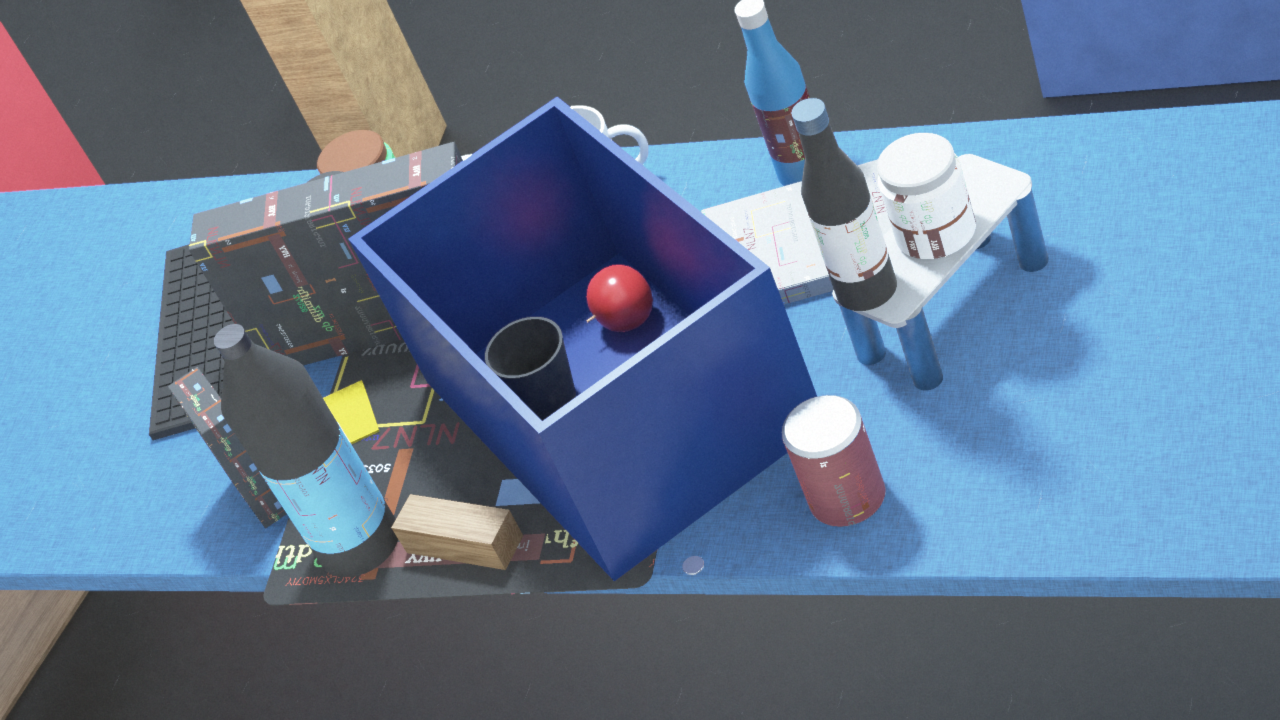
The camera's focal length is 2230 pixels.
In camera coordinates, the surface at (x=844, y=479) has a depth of 2.0 metres.
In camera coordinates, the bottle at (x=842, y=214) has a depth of 2.0 metres.
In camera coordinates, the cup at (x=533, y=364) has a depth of 2.3 metres.
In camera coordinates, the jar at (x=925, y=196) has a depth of 2.1 metres.
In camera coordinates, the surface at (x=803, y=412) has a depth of 2.0 metres.
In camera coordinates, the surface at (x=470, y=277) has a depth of 2.3 metres.
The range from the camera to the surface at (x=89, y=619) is 3.3 metres.
